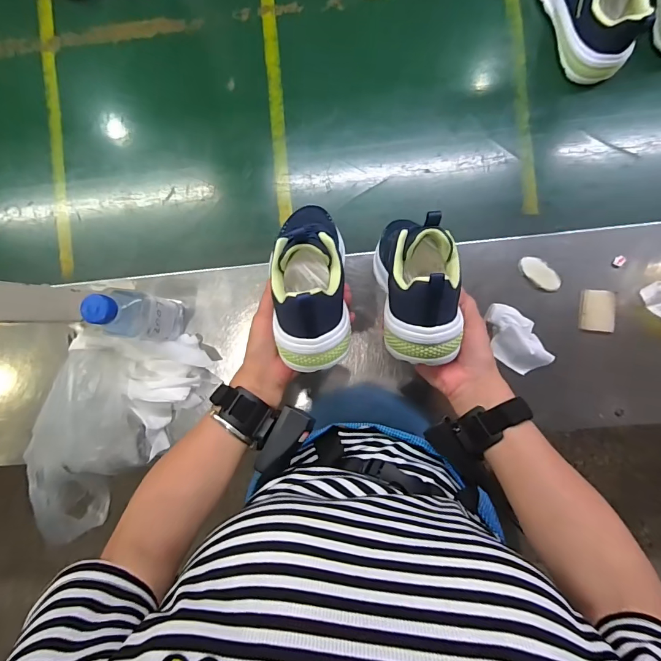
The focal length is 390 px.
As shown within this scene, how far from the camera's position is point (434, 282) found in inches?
13.09

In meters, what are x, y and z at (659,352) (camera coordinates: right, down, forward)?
(0.437, 0.029, 0.533)

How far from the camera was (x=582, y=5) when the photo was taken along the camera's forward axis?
488mm

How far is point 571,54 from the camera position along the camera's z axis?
525 millimetres

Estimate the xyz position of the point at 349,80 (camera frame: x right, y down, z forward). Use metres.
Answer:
(0.027, -0.366, 0.566)

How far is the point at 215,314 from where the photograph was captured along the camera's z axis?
0.56 m

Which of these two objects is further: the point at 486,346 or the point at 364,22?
the point at 364,22

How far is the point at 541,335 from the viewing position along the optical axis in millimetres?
543

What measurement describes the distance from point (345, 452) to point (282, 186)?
386 mm

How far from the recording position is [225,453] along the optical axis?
374 millimetres

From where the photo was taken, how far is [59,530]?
649mm

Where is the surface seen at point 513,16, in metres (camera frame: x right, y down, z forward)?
(0.256, -0.441, 0.547)

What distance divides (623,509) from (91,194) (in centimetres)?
156.4

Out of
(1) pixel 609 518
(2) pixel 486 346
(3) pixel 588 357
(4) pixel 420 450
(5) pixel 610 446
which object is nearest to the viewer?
(1) pixel 609 518

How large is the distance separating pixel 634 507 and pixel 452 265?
1251 mm

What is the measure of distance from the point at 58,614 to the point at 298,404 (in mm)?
353

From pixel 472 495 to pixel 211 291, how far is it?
416mm

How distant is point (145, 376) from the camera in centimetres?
54.1

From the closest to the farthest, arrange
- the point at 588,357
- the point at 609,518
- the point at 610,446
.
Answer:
1. the point at 609,518
2. the point at 588,357
3. the point at 610,446

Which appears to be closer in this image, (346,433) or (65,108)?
(346,433)

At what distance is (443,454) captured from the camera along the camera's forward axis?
0.42 m

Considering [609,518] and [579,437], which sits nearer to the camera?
[609,518]

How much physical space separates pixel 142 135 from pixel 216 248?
191 millimetres
